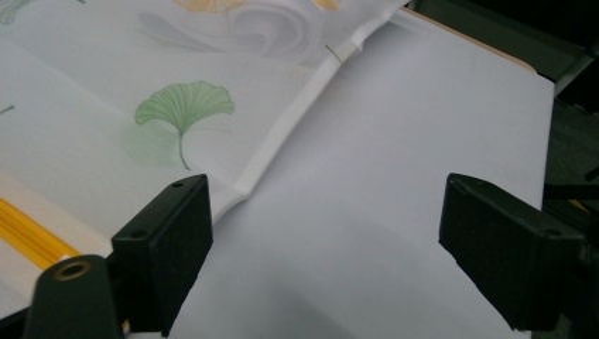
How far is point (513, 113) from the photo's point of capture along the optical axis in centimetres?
28.8

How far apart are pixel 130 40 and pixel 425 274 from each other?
9.34 inches

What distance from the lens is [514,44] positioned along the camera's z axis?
1.169 m

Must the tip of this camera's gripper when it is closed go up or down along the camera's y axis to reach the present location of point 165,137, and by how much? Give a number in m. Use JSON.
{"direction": "up", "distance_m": 0.024}

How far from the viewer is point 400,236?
175mm

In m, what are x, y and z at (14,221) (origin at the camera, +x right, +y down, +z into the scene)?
(-0.122, 0.022, 0.131)

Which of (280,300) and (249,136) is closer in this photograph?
(280,300)

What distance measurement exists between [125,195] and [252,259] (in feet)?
0.229

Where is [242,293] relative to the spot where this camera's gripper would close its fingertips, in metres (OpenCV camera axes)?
(-0.034, 0.049, 0.025)

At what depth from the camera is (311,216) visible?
169 millimetres

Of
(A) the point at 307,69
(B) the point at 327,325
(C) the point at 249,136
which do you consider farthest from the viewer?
(A) the point at 307,69

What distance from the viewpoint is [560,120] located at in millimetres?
1469

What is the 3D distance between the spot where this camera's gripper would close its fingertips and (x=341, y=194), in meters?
0.074

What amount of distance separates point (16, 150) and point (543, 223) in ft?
0.707

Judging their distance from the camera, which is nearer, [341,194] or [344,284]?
[344,284]

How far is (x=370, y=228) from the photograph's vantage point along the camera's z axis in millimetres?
174

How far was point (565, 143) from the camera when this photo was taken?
1.357 meters

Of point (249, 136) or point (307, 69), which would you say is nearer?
point (249, 136)

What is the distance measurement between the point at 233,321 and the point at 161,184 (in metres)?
0.076

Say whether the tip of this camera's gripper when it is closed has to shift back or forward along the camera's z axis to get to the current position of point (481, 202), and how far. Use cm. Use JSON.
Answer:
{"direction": "back", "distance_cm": 3.2}

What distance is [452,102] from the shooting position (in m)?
0.278

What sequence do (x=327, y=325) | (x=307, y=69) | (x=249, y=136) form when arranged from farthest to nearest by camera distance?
1. (x=307, y=69)
2. (x=249, y=136)
3. (x=327, y=325)

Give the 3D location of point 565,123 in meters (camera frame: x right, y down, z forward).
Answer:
(1.280, -0.219, 1.462)

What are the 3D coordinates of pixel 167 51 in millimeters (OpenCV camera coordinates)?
(-89, -80, 207)

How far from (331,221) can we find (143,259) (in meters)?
0.120

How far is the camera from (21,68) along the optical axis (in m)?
0.183

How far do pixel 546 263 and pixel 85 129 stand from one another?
7.98 inches
